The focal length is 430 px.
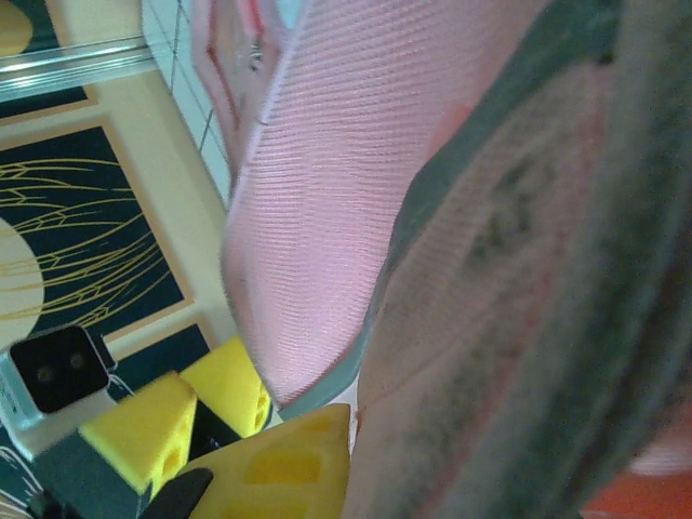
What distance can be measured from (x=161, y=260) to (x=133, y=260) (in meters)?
0.042

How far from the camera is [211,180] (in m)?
0.712

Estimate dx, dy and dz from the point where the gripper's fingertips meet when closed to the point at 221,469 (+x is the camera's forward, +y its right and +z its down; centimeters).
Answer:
(-2.9, -2.1, -0.4)

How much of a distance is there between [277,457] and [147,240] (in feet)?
2.274

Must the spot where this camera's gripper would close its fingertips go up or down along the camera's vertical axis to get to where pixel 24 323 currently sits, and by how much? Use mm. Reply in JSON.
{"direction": "down", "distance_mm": 52}

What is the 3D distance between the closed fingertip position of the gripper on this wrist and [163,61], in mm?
669

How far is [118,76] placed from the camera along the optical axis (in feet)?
2.275

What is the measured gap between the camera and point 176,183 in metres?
0.711

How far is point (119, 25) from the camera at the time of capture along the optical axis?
0.631 metres

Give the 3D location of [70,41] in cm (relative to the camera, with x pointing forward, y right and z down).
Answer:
(62.5, -40.6, -32.9)

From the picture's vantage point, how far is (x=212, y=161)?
625 mm

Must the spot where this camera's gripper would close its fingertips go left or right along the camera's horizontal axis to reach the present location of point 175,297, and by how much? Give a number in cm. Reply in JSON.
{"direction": "left", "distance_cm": 28.0}

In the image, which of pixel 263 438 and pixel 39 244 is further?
pixel 39 244

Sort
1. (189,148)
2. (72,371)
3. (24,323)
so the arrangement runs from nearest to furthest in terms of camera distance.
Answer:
(72,371) < (24,323) < (189,148)

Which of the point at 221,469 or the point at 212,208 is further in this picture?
the point at 212,208

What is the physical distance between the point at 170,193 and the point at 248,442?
707 mm

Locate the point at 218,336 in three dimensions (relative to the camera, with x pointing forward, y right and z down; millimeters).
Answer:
(716, -213, 122)

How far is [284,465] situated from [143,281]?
2.246 feet

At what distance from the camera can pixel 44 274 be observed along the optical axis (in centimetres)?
62.7

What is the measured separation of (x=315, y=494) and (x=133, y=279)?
2.297ft

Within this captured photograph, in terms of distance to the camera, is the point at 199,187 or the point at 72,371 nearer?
the point at 72,371

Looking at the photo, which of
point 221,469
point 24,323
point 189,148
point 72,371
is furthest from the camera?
point 189,148

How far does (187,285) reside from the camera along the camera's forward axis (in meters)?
0.705

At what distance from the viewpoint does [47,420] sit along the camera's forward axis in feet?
0.688

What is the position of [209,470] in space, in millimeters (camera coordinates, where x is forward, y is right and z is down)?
(63, -20, 31)

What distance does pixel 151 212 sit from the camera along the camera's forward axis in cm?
69.4
